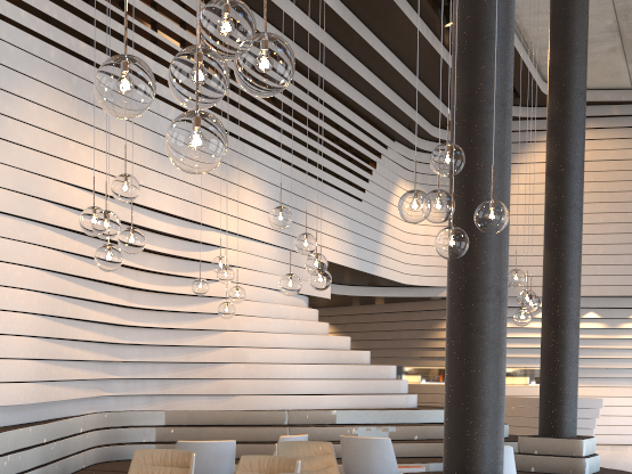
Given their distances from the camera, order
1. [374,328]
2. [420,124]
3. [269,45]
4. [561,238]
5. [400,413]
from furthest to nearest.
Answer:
[374,328], [420,124], [400,413], [561,238], [269,45]

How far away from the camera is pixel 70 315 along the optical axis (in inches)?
334

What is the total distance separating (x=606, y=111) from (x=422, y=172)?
3194 mm

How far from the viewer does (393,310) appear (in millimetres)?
20498

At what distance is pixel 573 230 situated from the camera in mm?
10663

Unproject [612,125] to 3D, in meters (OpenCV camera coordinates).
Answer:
(5.03, -1.82, 18.57)

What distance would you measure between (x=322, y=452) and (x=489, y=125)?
3354mm

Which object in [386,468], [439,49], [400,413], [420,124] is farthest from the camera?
[420,124]

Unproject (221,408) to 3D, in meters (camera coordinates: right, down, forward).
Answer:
(-1.04, 1.89, 11.08)

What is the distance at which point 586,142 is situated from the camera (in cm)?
1866

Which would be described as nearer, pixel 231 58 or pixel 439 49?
pixel 231 58

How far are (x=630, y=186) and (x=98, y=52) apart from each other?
1210 centimetres

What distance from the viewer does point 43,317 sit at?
7986mm

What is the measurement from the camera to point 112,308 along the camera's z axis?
9540mm

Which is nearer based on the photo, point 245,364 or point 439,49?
point 245,364

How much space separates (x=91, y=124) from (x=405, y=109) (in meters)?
8.68

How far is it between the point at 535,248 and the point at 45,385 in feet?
39.8

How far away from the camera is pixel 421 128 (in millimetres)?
17657

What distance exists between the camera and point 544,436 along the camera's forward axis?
10.4 metres

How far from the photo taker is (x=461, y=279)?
21.2ft

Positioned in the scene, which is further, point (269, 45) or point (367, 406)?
point (367, 406)

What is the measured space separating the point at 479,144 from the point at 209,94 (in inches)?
155

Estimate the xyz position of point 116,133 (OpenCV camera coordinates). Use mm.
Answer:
(-1756, -908, 9028)
